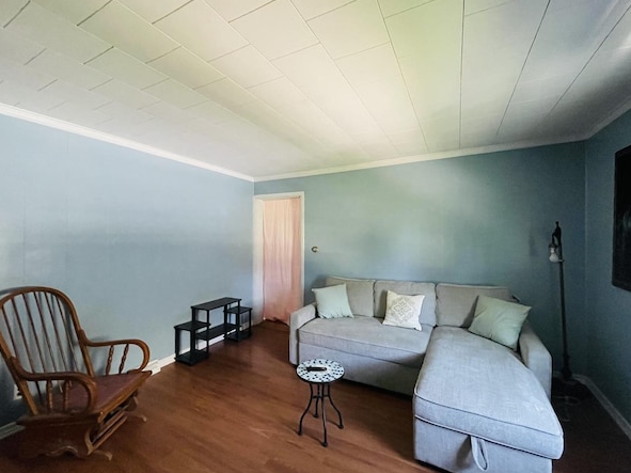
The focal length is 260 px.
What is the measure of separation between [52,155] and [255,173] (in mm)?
2373

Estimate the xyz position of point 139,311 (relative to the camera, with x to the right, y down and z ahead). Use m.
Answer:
(-1.87, 0.78, 2.71)

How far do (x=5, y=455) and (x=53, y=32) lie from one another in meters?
2.63

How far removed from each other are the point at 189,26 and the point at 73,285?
2356 mm

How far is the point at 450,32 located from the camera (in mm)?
1234

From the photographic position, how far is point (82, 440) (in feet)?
5.49

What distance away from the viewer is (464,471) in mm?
1608

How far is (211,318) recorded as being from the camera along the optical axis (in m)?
3.61

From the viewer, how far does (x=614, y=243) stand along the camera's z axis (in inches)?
84.6

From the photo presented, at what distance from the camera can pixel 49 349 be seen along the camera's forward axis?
202 centimetres

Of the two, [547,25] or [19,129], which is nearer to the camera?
[547,25]

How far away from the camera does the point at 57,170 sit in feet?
6.94

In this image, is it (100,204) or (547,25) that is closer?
(547,25)

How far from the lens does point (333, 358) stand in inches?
107

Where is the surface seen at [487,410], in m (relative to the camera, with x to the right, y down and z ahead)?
(0.99, 1.00, 1.55)

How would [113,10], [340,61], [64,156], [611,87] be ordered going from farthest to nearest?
1. [64,156]
2. [611,87]
3. [340,61]
4. [113,10]

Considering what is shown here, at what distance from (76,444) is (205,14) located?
2.62m

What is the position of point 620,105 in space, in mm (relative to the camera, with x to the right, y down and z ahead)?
(2325, -1007, 2010)

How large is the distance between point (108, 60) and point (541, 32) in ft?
7.37

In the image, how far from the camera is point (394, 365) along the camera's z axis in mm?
2464

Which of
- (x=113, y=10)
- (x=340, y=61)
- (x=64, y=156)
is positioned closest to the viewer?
(x=113, y=10)

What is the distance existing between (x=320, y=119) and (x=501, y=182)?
2.20 m
